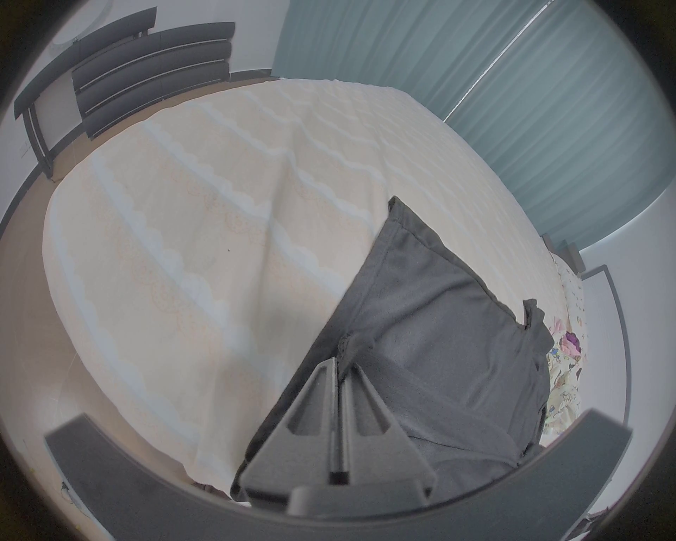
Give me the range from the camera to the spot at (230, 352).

0.097m

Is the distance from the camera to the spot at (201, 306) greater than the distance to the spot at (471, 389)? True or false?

false

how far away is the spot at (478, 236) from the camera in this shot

0.295m

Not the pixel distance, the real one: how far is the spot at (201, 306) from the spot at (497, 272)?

0.437m

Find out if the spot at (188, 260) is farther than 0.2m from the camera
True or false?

false

